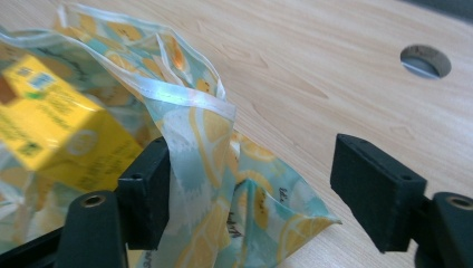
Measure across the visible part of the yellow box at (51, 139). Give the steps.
Actual span ≈ 4.0 cm
Endpoints: (29, 169), (84, 96)
Span in the image = √((84 − 29)² + (169 − 96)²) = 91 px
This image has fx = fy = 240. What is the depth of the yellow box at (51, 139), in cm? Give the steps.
Depth = focal length × actual span / span in the image = 240 × 4.0 / 91 = 10.5 cm
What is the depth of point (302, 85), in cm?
24.8
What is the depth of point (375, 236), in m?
0.076
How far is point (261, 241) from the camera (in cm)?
16.3
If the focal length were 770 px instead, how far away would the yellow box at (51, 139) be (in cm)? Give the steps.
Depth = focal length × actual span / span in the image = 770 × 4.0 / 91 = 33.8 cm
